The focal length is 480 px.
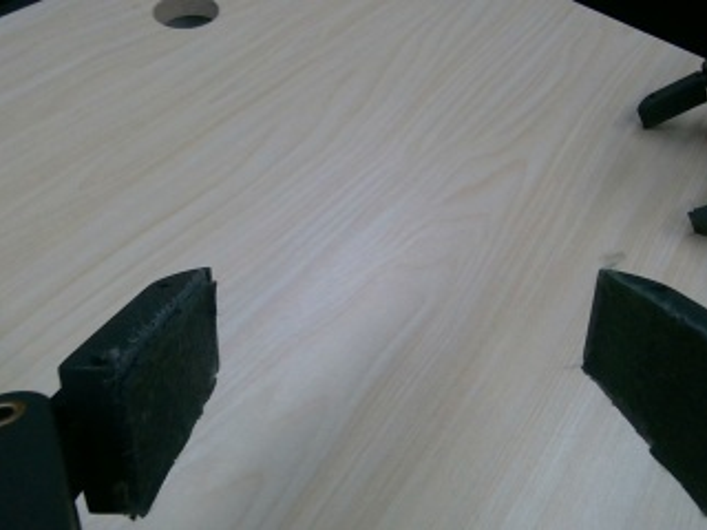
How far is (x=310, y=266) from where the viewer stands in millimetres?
253

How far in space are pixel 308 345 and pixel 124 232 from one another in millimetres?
118

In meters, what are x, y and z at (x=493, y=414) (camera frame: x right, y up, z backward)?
(0.064, -0.068, -0.218)

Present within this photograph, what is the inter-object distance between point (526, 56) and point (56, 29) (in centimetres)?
35.3

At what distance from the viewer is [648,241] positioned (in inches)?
10.97

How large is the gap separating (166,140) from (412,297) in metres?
0.179

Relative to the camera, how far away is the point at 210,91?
0.323 meters

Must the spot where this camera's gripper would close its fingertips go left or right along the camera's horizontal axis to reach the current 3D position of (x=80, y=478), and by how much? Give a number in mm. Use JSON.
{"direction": "left", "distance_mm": 48}

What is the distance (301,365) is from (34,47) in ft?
0.997

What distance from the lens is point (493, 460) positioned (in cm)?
20.7

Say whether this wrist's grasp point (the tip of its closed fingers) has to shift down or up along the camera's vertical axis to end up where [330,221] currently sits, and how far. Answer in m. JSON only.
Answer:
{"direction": "up", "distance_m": 0.032}

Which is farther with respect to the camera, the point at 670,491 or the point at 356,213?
the point at 356,213

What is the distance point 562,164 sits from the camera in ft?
1.014

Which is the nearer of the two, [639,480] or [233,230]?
[639,480]

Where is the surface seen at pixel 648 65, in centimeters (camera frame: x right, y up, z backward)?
(23.6, 16.0, -37.7)

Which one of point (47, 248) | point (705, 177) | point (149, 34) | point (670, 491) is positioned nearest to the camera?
point (670, 491)

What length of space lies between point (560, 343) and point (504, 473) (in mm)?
72

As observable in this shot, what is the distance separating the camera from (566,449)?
8.31 inches

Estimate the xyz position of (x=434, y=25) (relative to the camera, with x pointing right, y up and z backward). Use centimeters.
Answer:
(6.5, 19.4, -38.5)

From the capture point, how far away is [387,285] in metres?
0.250

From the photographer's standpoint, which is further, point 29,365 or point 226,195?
point 226,195

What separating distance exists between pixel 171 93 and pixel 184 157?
0.201 ft

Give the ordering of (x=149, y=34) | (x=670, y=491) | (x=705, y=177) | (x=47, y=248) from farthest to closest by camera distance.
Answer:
(x=149, y=34), (x=705, y=177), (x=47, y=248), (x=670, y=491)

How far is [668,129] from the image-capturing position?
336 millimetres

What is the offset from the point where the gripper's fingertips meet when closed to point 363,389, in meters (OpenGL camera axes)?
(-0.007, -0.050, -0.107)

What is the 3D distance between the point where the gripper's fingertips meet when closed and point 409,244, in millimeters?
154

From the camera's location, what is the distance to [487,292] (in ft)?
0.825
